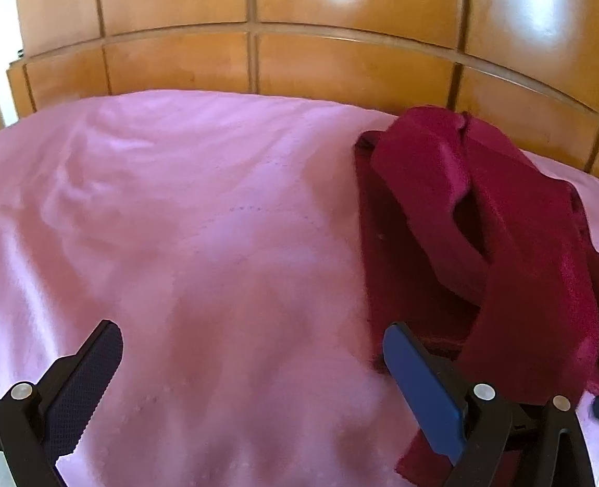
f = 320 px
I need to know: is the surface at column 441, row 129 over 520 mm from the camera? no
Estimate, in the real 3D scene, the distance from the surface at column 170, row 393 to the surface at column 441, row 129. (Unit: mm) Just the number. 354
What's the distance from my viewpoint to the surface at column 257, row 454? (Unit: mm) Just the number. 145
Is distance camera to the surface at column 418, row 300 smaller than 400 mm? yes
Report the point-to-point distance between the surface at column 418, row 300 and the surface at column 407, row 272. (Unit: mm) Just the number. 26
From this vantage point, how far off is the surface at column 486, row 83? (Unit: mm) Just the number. 497
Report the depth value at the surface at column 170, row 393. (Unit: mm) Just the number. 164
